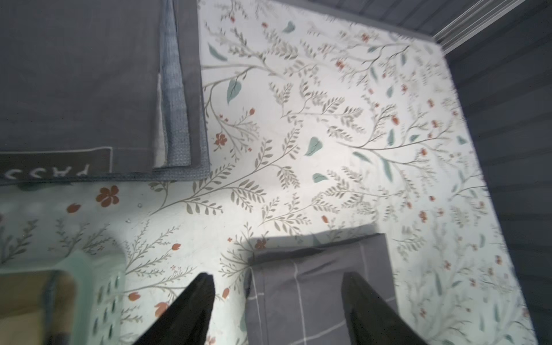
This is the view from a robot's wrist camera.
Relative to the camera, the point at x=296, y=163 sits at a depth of 23.6 cm.
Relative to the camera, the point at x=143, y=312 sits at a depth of 15.6 cm.
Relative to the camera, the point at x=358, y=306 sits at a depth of 7.8 cm.
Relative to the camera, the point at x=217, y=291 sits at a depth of 17.8 cm.
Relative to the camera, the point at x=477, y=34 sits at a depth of 41.9 cm.
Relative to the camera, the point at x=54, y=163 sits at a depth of 13.8 cm.
